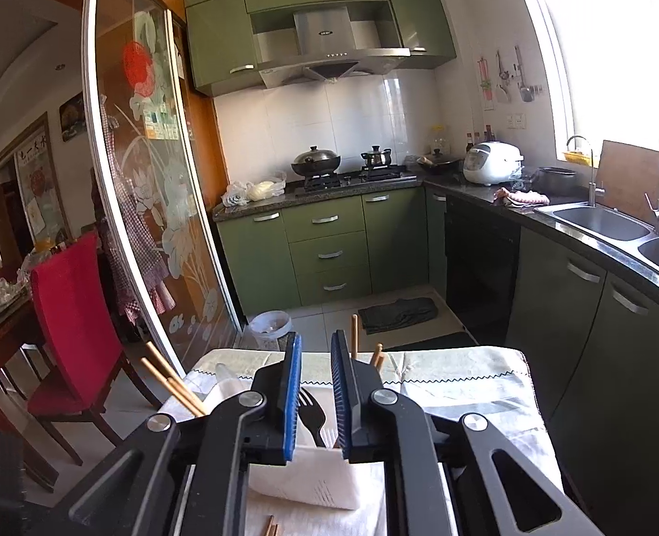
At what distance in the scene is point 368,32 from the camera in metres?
1.717

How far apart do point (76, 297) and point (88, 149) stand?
6.536 ft

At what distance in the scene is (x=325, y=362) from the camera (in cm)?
49.4

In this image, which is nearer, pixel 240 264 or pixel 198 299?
pixel 198 299

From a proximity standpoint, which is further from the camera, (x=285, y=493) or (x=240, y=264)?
(x=240, y=264)

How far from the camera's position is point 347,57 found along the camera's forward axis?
56.64 inches

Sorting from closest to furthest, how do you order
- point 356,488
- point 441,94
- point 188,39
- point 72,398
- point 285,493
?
point 356,488
point 285,493
point 72,398
point 188,39
point 441,94

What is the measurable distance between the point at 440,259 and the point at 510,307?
2.331 ft

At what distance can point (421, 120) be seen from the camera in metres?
2.035

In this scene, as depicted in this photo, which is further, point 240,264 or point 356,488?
point 240,264

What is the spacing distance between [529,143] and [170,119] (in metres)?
1.918

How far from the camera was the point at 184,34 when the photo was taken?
4.312 feet

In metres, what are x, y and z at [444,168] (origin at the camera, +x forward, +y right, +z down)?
(1.703, 0.740, -0.629)

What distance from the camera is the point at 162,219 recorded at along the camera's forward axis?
1.077 m

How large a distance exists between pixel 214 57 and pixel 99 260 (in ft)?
4.526

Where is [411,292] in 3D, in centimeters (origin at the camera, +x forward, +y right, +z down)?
(198.1, 56.7, 16.5)

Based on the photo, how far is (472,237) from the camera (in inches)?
48.38

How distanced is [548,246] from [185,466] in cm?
98.8

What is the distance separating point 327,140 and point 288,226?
2.609ft

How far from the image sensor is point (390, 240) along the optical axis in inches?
70.85

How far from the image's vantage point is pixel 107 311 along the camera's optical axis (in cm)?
103.1

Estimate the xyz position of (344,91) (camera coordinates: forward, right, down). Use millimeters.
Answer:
(1909, 125, -1306)

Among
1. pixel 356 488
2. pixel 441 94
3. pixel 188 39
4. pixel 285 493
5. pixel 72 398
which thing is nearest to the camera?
pixel 356 488
